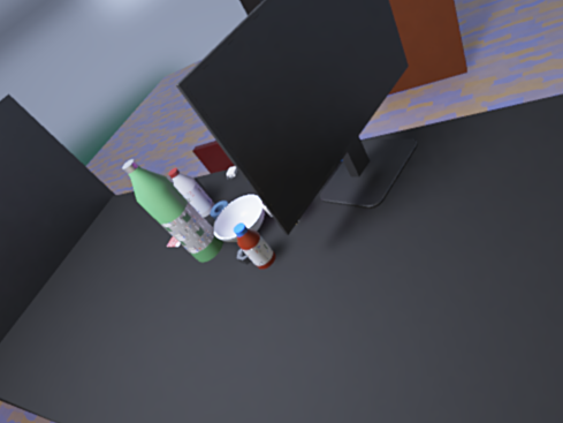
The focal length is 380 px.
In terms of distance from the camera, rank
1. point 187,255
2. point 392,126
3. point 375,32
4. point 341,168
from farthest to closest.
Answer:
point 392,126 > point 187,255 > point 341,168 > point 375,32

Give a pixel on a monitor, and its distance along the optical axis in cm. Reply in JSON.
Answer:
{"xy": [307, 89], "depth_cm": 73.2}

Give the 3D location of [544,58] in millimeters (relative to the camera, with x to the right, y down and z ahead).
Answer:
(1432, -835, 2142)

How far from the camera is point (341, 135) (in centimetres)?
82.1

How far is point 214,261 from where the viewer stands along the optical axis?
973mm

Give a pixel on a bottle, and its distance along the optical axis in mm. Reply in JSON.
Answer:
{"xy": [255, 246], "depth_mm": 815}

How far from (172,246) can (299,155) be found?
1.875 feet

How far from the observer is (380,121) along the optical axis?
8.182 ft

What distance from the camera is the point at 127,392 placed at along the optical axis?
800 millimetres

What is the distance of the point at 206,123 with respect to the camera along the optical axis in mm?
589

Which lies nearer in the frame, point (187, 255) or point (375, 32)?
point (375, 32)

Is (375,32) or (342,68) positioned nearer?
(342,68)

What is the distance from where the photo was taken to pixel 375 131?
243.9cm

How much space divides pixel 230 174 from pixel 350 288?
0.656 meters

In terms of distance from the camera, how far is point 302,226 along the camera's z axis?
898 mm

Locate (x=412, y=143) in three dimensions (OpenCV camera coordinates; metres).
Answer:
(0.305, -0.158, 0.895)

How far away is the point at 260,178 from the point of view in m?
0.678

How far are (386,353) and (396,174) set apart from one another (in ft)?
1.346

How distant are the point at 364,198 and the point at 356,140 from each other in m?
0.139
